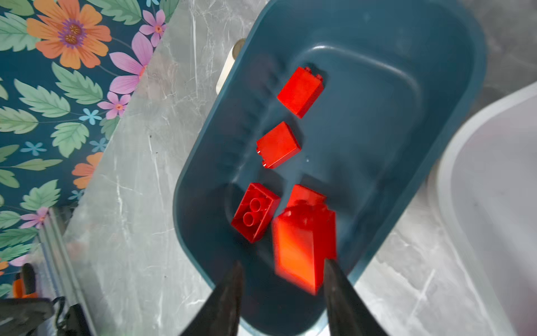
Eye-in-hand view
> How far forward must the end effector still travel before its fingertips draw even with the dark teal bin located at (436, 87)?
87 millimeters in the pointing direction.
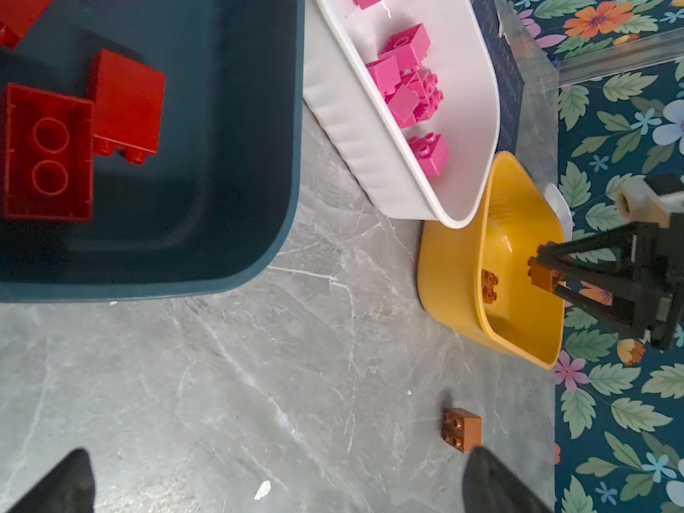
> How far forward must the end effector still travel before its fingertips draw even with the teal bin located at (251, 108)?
163 millimeters in the pointing direction.
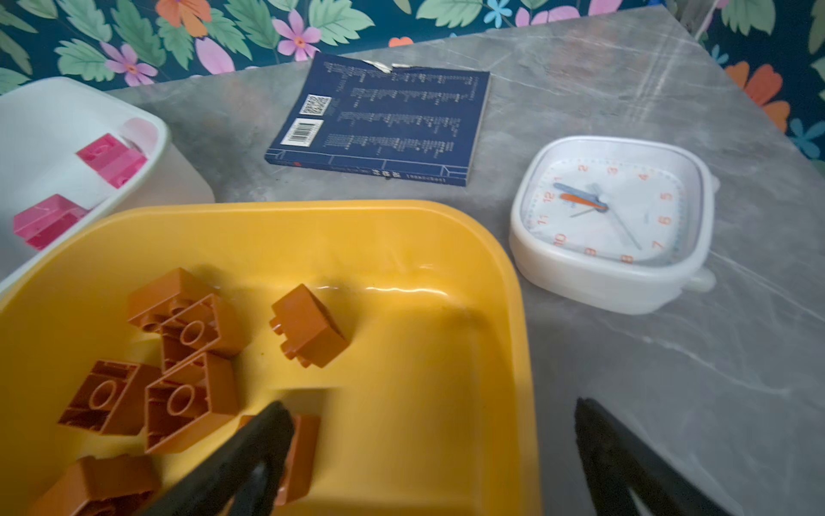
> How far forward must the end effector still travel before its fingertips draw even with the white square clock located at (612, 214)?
82 millimeters in the pointing direction.
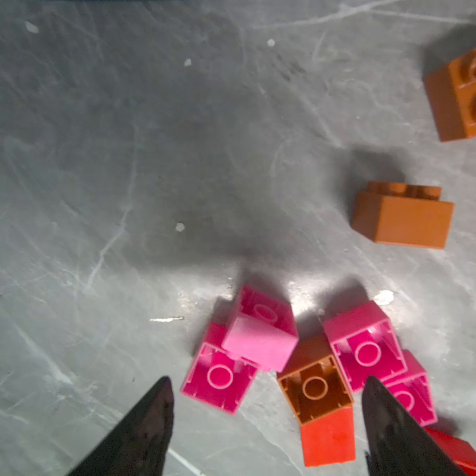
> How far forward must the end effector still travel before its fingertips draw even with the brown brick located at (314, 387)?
34 millimeters in the pointing direction.
